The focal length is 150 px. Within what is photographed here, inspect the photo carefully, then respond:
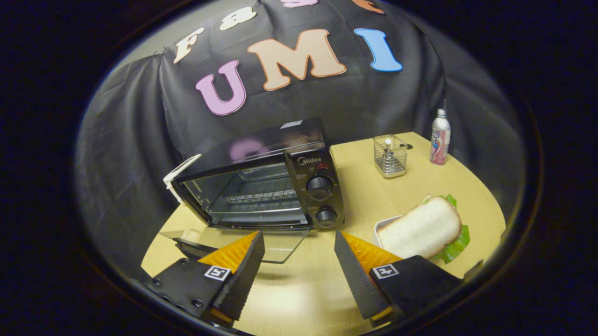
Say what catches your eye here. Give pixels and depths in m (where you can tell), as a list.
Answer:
- small white tray (380,225): 0.244 m
- pale wooden table (303,289): 0.204 m
- wire-mesh holder (390,156)
- pink-and-white bottle (440,137)
- black toaster oven (261,182): 0.478 m
- sandwich (427,228): 0.148 m

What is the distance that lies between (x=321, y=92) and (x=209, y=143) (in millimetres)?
741

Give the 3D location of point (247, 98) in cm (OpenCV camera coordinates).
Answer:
(-28.2, -44.0, 65.4)

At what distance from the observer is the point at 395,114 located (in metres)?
0.615

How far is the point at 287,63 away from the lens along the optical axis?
1.712 ft

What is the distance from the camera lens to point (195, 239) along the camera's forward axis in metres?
0.361

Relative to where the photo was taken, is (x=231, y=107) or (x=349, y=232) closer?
(x=349, y=232)

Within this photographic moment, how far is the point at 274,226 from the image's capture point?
31.5 centimetres

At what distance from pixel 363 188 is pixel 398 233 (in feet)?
0.699

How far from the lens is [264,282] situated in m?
0.228

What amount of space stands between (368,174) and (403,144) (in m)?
0.150

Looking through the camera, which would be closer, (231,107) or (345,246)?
(345,246)

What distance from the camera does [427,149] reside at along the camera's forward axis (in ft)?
1.523

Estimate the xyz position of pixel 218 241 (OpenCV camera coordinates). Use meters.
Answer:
(-0.234, 0.217, 0.341)

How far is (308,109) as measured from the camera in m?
0.676

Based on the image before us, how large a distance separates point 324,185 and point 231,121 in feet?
2.513

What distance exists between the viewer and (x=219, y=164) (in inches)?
9.48

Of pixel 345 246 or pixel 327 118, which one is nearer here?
pixel 345 246
